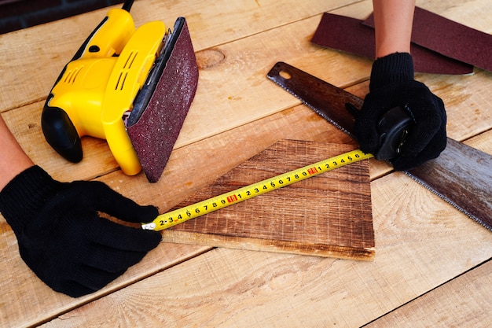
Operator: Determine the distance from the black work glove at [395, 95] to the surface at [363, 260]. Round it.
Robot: 20 centimetres
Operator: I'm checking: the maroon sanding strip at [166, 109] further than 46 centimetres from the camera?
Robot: yes
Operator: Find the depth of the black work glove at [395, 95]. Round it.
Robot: 83 centimetres
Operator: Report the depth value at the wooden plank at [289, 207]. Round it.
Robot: 79 centimetres
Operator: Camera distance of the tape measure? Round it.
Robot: 80 centimetres
